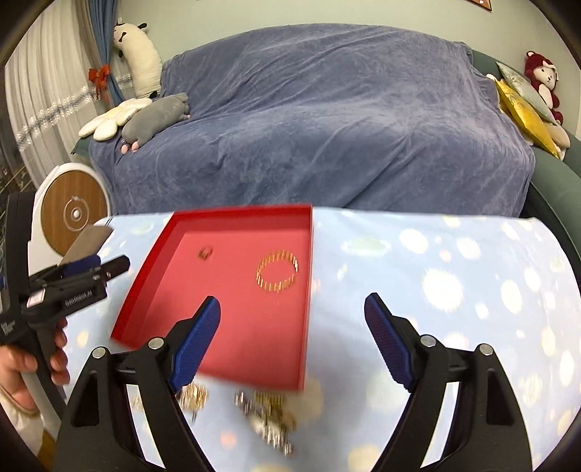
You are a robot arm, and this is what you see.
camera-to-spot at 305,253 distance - 12.6 inches
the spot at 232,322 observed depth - 10.1 inches
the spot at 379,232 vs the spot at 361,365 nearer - The spot at 361,365
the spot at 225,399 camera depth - 7.4 inches
